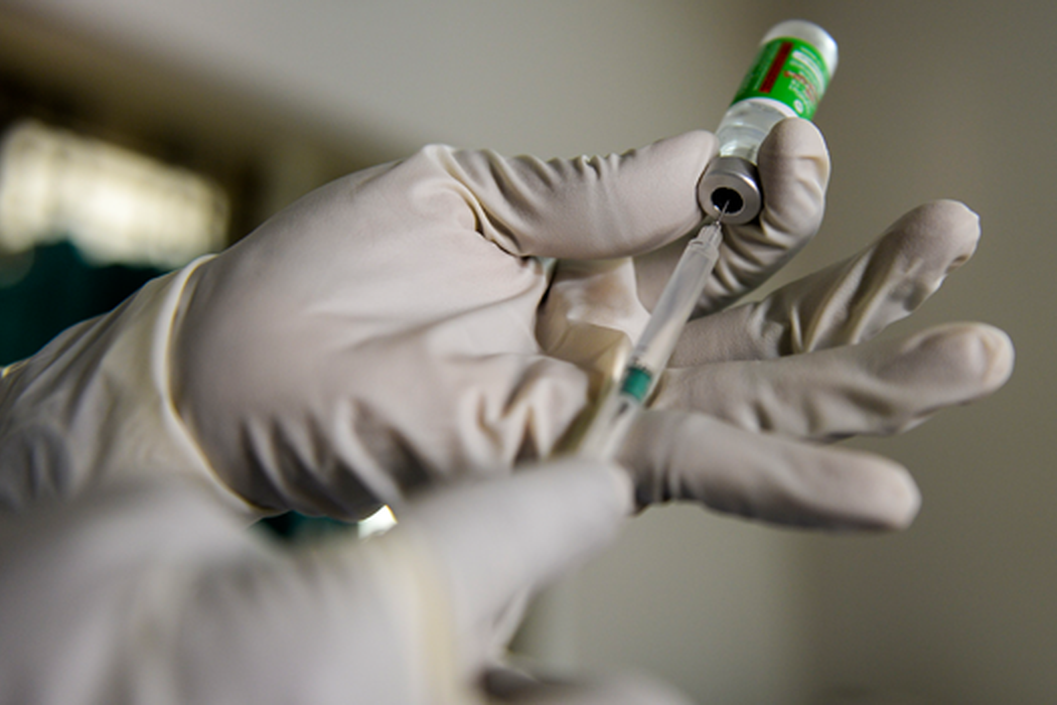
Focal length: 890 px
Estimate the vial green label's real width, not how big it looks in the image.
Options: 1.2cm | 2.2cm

2.2cm

